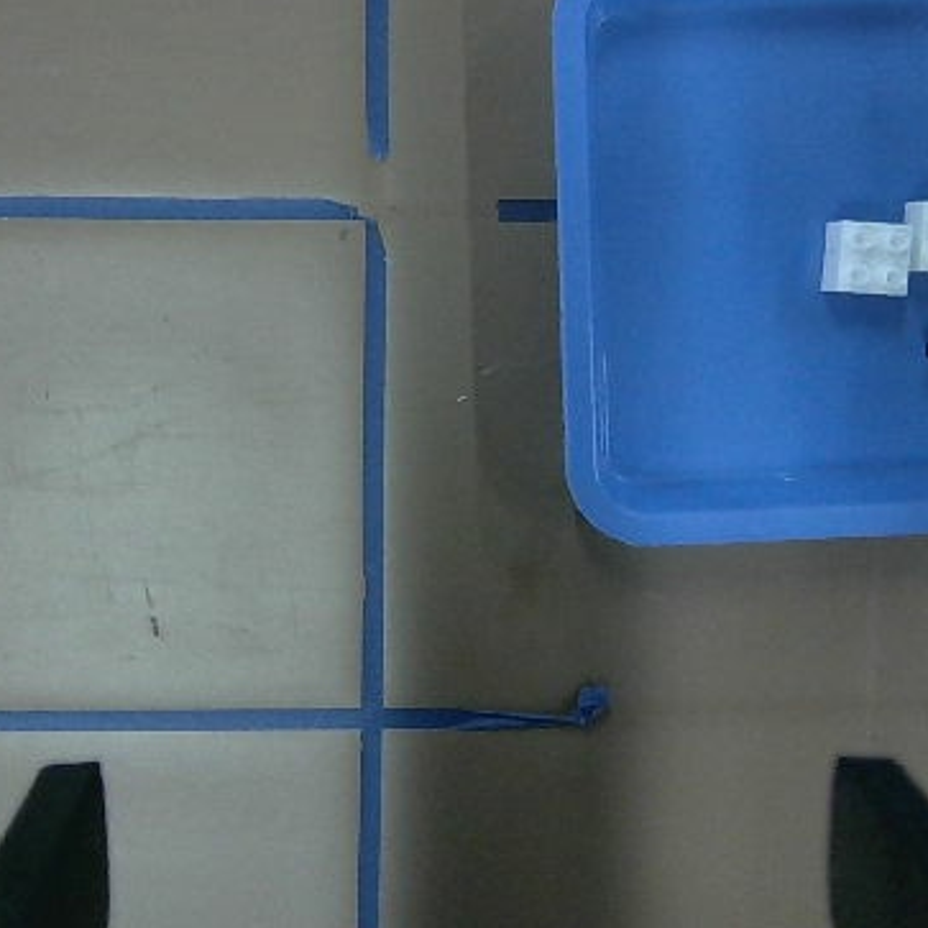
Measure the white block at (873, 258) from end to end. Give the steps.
True span: about 3.6 cm
Edges: (823, 254), (907, 262)
Apparent span = sqrt((907 - 823)^2 + (262 - 254)^2) = 84 px
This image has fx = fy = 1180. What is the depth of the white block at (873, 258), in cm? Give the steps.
Distance from the camera = focal length * true span / apparent span = 1180 * 3.6 / 84 = 50.6 cm
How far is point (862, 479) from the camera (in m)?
0.552
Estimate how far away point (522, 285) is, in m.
0.547
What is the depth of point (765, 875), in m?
0.567
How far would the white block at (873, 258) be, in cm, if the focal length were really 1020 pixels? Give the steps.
Distance from the camera = focal length * true span / apparent span = 1020 * 3.6 / 84 = 43.7 cm
